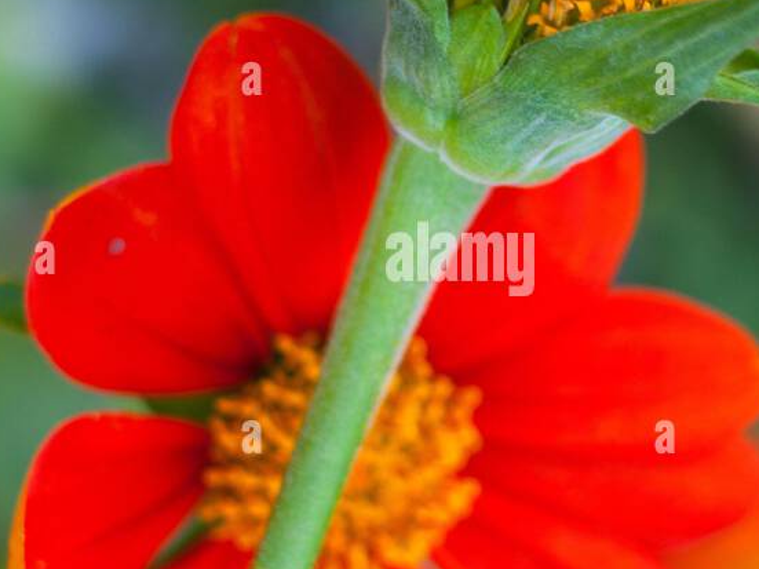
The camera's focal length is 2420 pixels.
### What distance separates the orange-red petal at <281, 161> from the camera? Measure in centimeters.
Approximately 20 centimeters.

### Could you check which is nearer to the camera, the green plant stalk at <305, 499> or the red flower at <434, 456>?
The green plant stalk.

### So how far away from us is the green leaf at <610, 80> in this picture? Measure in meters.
Approximately 0.17 meters.

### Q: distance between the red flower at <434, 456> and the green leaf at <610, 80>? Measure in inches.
Approximately 2 inches.

